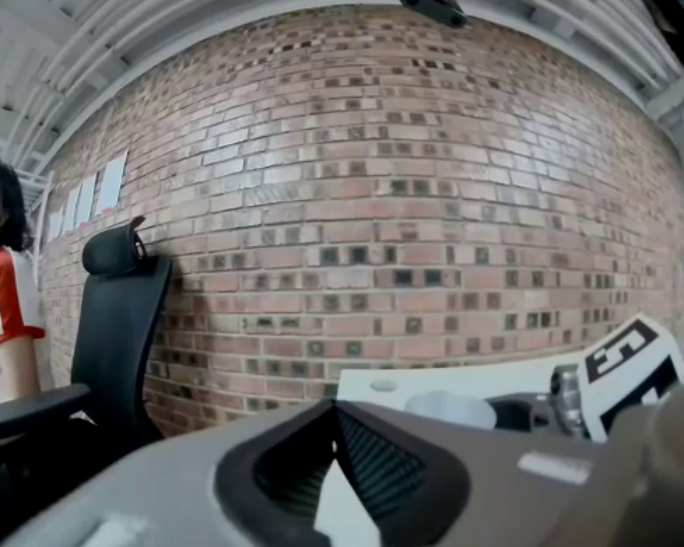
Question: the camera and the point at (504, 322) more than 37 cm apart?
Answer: yes

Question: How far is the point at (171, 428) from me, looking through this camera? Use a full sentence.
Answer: Relative to the camera, the point at (171, 428) sits at a depth of 49.0 cm.

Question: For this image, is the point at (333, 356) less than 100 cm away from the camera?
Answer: yes

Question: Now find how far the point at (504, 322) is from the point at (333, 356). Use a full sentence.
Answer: A string stretched from the point at (333, 356) to the point at (504, 322) would measure 45.4 cm.

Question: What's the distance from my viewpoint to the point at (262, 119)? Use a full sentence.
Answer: The camera is separated from the point at (262, 119) by 56.2 cm.

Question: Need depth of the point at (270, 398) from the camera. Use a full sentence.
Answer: Relative to the camera, the point at (270, 398) sits at a depth of 48.9 cm.

